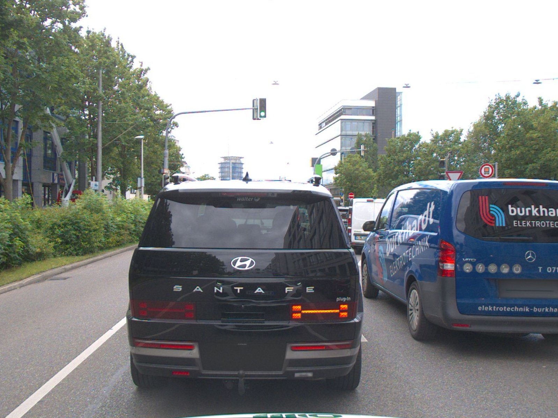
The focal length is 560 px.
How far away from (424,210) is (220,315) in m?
3.82

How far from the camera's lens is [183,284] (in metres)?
3.75

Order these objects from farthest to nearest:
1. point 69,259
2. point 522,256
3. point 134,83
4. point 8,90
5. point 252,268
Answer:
1. point 134,83
2. point 8,90
3. point 69,259
4. point 522,256
5. point 252,268

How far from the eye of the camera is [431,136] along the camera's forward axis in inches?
2371

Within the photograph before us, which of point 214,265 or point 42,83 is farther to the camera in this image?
point 42,83

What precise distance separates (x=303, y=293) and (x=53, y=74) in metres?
24.4

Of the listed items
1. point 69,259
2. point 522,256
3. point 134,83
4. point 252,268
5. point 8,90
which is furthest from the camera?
point 134,83

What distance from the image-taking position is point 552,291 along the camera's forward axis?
5.82 meters

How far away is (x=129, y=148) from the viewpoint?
48.6 m

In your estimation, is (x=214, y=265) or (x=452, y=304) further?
(x=452, y=304)

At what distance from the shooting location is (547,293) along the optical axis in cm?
582

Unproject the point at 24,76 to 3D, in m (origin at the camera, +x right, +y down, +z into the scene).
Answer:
(-12.12, -6.03, 26.53)

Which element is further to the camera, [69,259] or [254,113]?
[254,113]

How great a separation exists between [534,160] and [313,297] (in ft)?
147

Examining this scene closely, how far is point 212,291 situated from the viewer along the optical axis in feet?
12.0

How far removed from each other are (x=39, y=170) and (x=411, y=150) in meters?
40.9

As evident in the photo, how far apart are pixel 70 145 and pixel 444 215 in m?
39.7

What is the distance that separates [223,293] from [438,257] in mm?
3178

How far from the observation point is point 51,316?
8061mm

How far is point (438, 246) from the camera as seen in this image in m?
6.14

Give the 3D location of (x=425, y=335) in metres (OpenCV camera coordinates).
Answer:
(1.66, 1.38, 6.46)

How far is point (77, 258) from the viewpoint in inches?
618

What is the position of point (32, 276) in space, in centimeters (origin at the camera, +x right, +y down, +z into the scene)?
(-544, 141, 1232)
